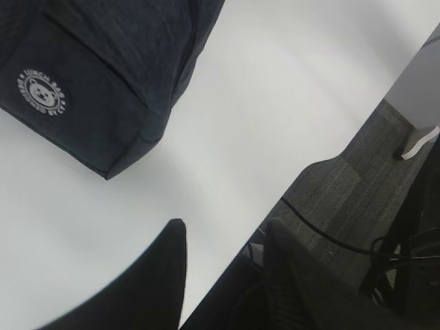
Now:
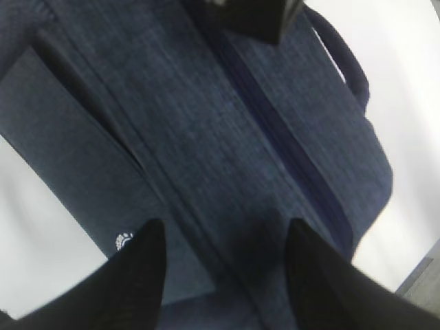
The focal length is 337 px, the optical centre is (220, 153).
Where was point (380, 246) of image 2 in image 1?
[340, 95]
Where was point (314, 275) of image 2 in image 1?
on the gripper
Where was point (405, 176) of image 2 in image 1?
[354, 23]
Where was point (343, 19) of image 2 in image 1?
out of view
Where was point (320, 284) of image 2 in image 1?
on the gripper
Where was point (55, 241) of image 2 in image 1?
[3, 141]
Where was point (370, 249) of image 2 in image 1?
[329, 100]
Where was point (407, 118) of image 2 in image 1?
out of view
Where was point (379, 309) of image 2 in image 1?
on the gripper
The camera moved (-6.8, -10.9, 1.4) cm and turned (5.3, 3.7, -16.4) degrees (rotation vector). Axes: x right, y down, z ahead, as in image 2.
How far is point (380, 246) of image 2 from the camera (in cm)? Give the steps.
Same point in image 1: (340, 95)
Lens distortion: small
Corrected for the turn = (340, 95) rotated by (-5.3, -3.7, 16.4) degrees = (322, 159)
Shift in y = 159 − 246 = -87 px
Pixels from centre = 159 − 153 = 6 px
Depth = (focal length × move down − pixels from centre × move ahead) ÷ shift = (337 × (-10.9) − 6 × 1.4) ÷ (-87) = (-3673.3 − 8.4) ÷ (-87) = -3681.7 ÷ (-87) = 42.3 cm
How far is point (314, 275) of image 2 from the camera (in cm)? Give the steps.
Same point in image 1: it moves with the camera, so can't triangulate
Estimated depth ≈ 9.0 cm
